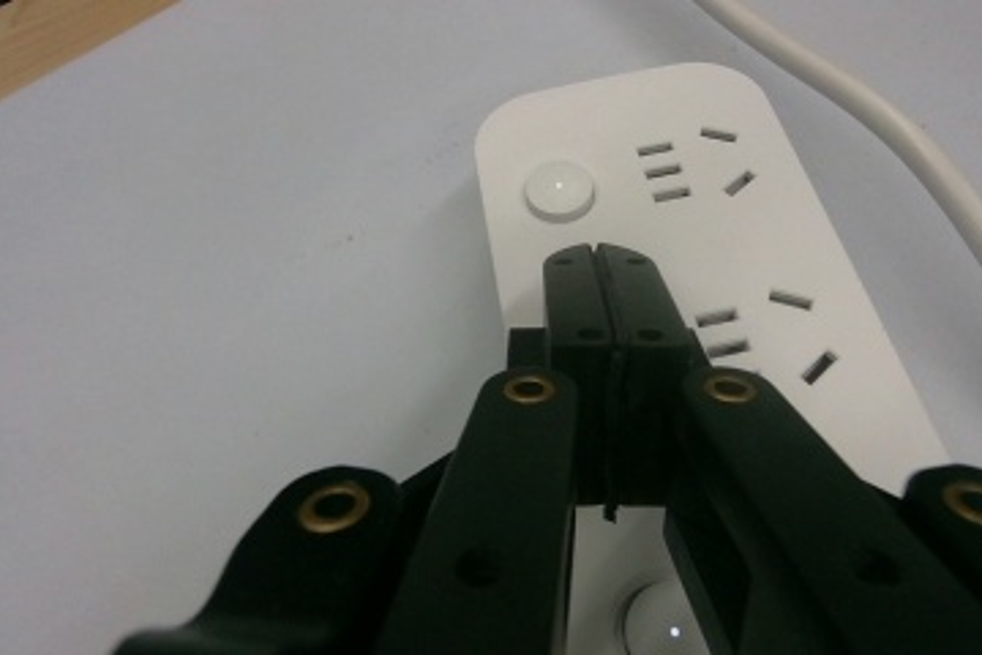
Would it be wrong to deny that the strip at (737, 233) is to the left of the round button at (557, 189), from the camera's perspective? Answer: no
Scanning the photo from its right edge to its left, does the centre come after or before the strip at (737, 233)? Answer: after
